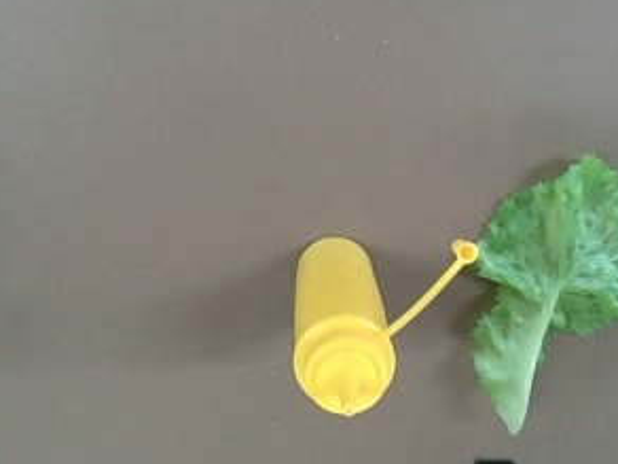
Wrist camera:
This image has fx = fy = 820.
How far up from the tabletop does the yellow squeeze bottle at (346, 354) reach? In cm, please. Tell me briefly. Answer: The yellow squeeze bottle at (346, 354) stands 15.7 cm high.
